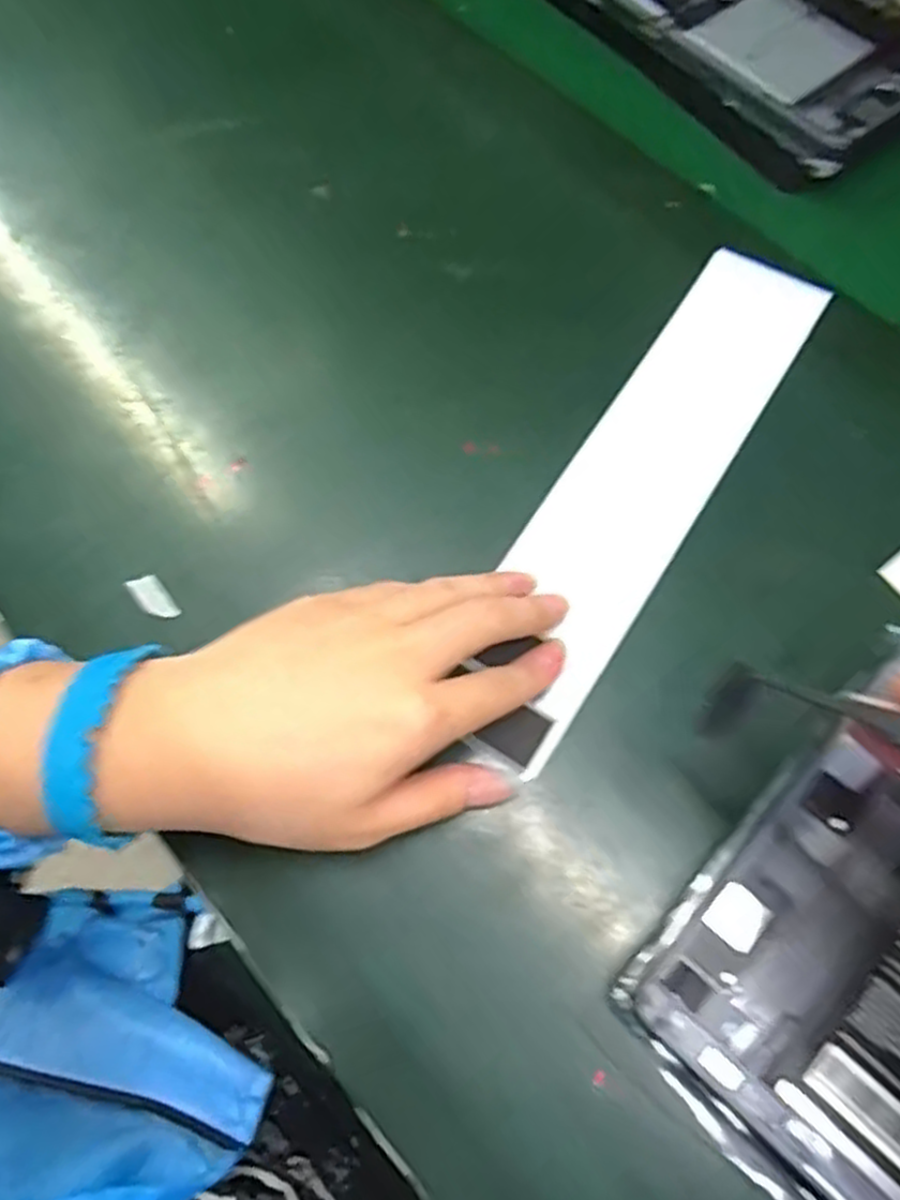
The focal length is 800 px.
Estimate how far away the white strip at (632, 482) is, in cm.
34.9
